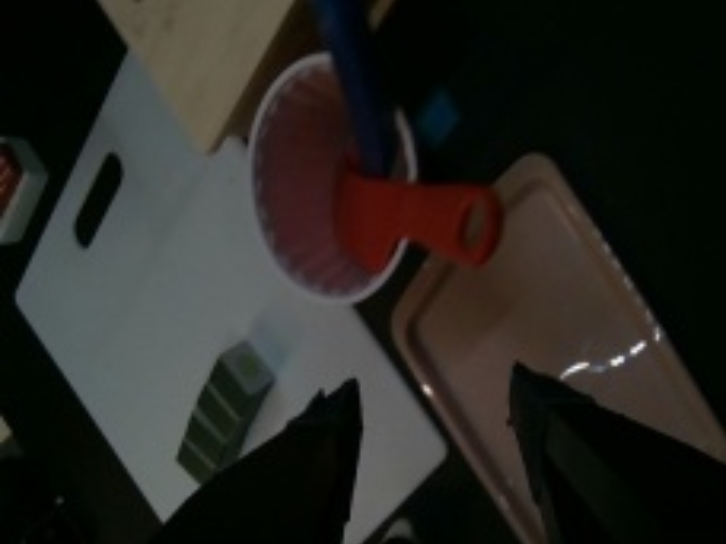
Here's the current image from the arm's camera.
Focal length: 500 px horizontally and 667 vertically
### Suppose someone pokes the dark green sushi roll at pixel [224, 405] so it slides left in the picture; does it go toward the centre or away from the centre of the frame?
away from the centre

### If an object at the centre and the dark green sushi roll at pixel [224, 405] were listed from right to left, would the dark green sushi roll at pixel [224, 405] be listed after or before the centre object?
after

